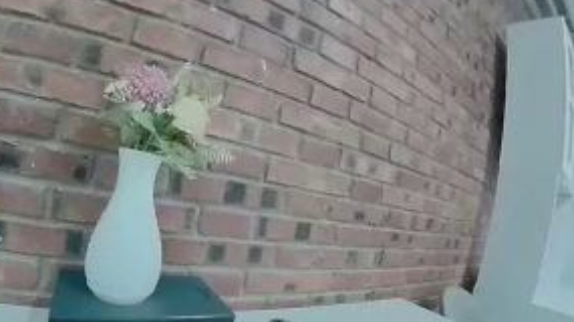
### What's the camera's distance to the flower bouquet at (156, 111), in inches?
13.7 inches.

